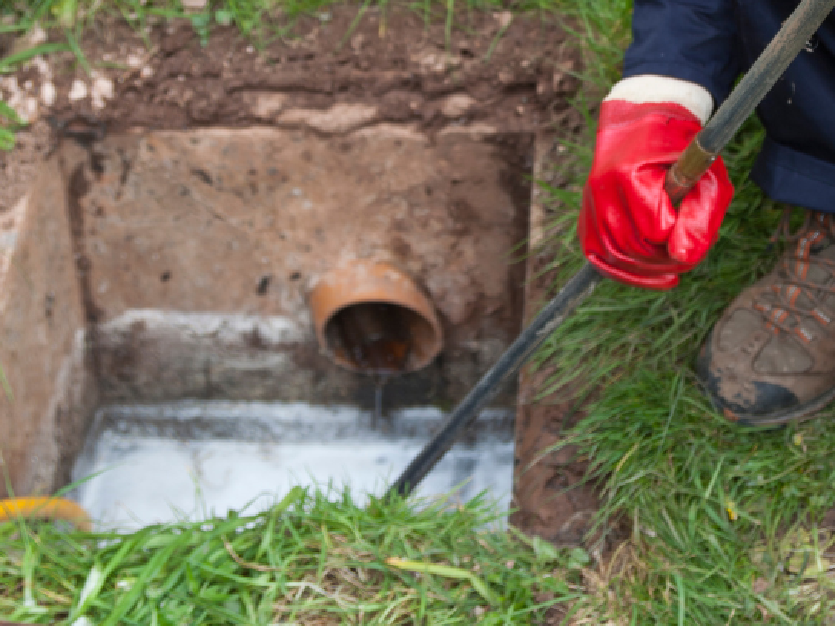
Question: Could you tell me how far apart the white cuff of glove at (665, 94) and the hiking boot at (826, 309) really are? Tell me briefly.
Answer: About 25.7 centimetres, straight-line.

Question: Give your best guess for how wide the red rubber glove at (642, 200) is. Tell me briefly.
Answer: It's about 12.7 centimetres across.

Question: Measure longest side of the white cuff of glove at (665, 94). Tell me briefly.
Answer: Roughly 8.8 centimetres at its longest.

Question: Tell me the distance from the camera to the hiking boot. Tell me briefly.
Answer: The hiking boot sits about 120.8 centimetres away.

